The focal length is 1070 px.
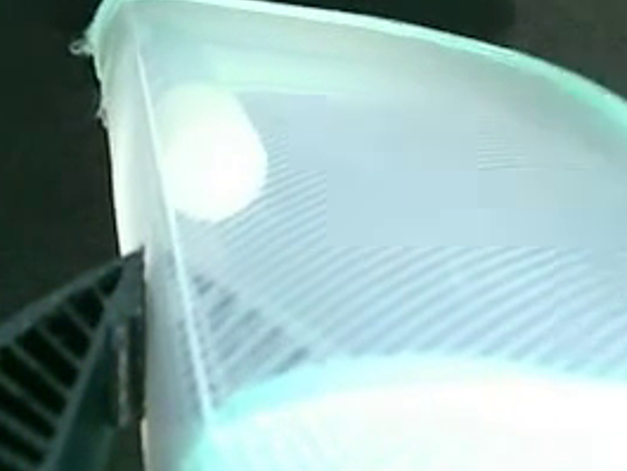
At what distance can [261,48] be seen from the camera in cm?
20.5

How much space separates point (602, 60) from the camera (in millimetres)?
250

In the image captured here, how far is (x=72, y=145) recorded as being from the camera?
0.747ft

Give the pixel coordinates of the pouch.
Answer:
[488, 254]

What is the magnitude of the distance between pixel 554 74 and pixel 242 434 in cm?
16.2

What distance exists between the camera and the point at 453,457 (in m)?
0.099

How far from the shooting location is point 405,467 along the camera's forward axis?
3.79 inches

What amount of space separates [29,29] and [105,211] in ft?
0.142

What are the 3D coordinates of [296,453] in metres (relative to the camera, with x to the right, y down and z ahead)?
(-0.002, 0.019, 0.096)

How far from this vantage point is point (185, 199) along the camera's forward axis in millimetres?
149

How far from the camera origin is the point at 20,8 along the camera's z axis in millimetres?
217

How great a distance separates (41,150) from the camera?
0.227m

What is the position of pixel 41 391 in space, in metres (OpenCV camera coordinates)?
(-0.027, 0.015, 0.107)
